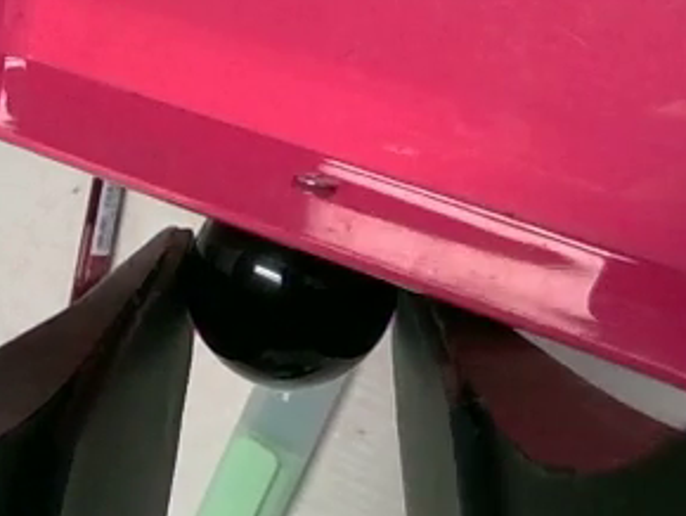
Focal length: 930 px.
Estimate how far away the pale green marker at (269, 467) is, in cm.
27.4
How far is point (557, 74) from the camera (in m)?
0.14
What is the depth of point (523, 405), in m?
0.08
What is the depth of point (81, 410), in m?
0.08
